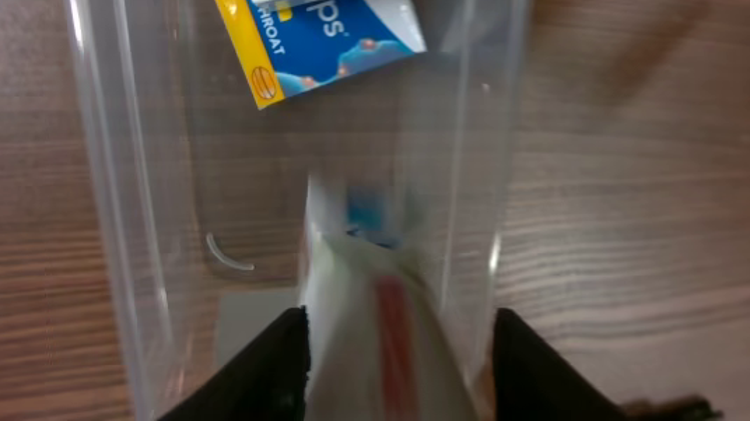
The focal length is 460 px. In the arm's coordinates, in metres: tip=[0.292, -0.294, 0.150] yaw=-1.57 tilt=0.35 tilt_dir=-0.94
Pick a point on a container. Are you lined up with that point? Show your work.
Container: pixel (202, 161)
Spot straight below the gripper: (316, 159)
Gap right in the image ≈ -0.057 m
Gap up in the image ≈ 0.002 m
Image right, in the arm's axes = (cos(yaw), sin(yaw)) = (cos(-1.57), sin(-1.57)) = (0.001, -1.000)
Image up, in the arm's axes = (-sin(yaw), cos(yaw)) = (1.000, 0.001)
Move = gap right * image right + gap up * image up = -0.057 * (0.001, -1.000) + 0.002 * (1.000, 0.001) = (0.002, 0.057) m
Goal = tip + move = (0.292, -0.294) + (0.002, 0.057) = (0.294, -0.237) m
Length of the move = sqrt(0.002^2 + 0.057^2) = 0.057 m
Lined up (within 0.02 m)? 0.057 >= 0.02, so no
